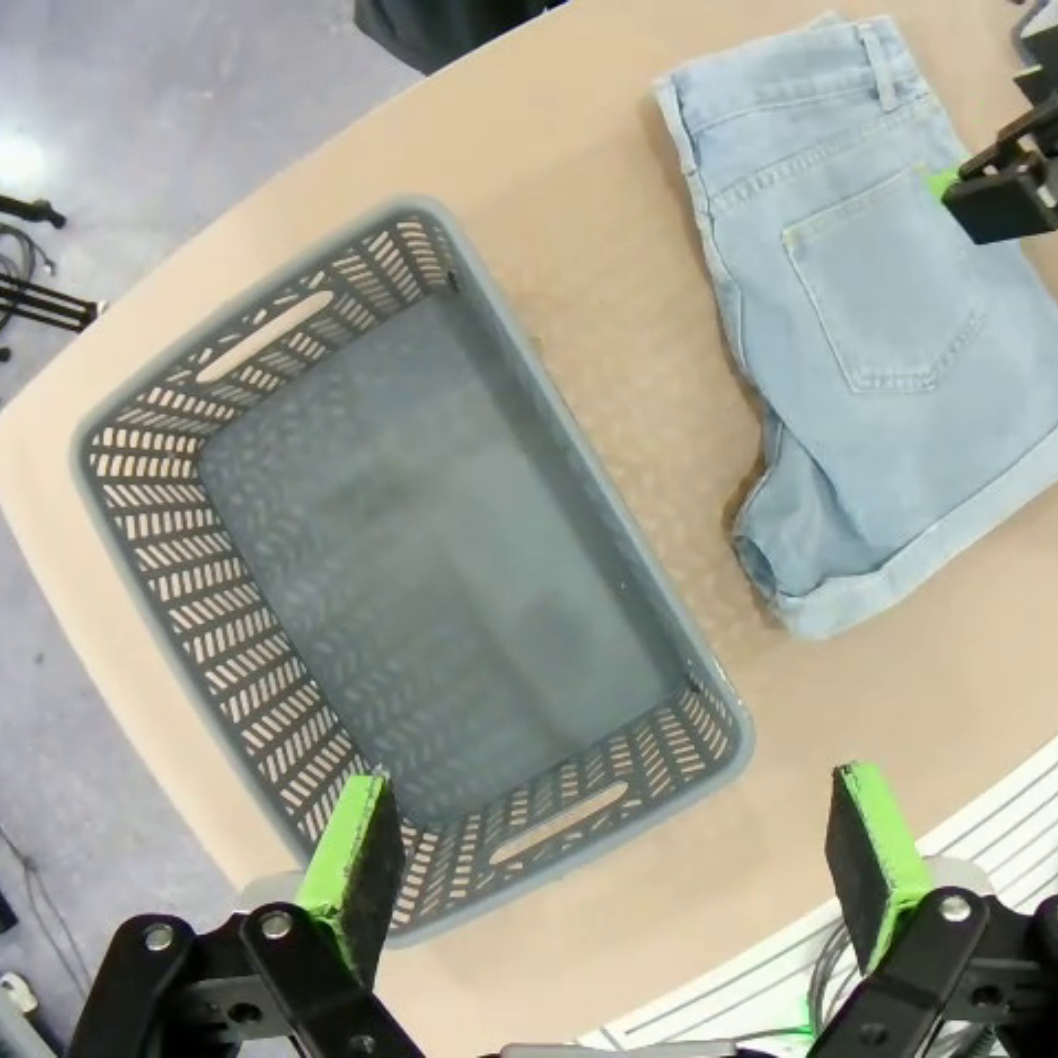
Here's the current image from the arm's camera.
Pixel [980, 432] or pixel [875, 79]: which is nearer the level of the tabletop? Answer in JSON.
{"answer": "pixel [980, 432]"}

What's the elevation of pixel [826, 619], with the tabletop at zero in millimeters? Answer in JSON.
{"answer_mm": 47}

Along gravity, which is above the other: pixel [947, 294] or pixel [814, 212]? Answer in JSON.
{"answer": "pixel [814, 212]"}

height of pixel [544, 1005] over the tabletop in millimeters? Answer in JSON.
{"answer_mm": 0}

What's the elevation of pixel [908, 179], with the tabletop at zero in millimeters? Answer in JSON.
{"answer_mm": 22}

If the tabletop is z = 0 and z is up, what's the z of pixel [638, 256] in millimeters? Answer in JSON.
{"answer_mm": 0}

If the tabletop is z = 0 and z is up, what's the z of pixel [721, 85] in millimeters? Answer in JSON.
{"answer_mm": 56}

